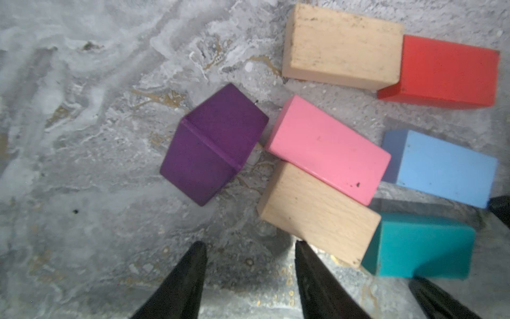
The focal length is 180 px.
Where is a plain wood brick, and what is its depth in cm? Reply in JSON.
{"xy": [317, 212], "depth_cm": 8.7}
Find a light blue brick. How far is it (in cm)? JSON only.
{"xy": [444, 168], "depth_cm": 9.8}
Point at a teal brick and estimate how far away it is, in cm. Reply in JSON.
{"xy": [420, 243], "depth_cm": 9.7}
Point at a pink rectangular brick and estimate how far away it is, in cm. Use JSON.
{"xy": [328, 148], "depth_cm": 8.7}
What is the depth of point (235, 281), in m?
0.101
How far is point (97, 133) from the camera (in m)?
0.090
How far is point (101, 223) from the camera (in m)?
0.092
